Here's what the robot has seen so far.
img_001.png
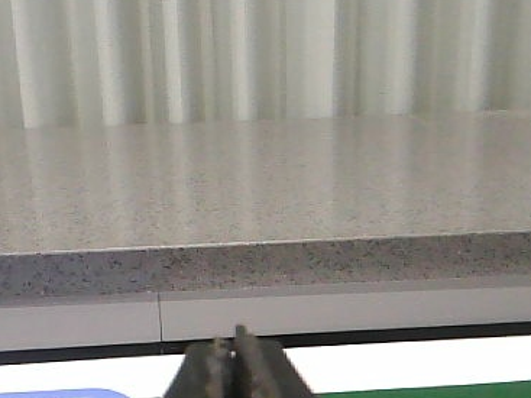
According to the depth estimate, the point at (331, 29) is one hundred eight centimetres from the camera.
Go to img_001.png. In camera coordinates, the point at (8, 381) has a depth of fifty-five centimetres.
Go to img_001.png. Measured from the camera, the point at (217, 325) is fifty-nine centimetres away.
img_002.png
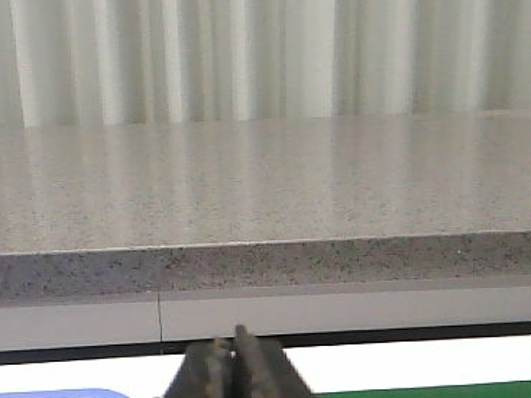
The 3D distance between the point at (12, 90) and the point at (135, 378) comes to seventy-two centimetres.
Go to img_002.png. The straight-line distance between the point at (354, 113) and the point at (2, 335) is seventy-one centimetres.
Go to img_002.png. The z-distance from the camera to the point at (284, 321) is sixty centimetres.
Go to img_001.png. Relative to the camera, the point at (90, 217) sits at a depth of sixty-five centimetres.
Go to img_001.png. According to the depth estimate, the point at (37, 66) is one hundred ten centimetres from the camera.
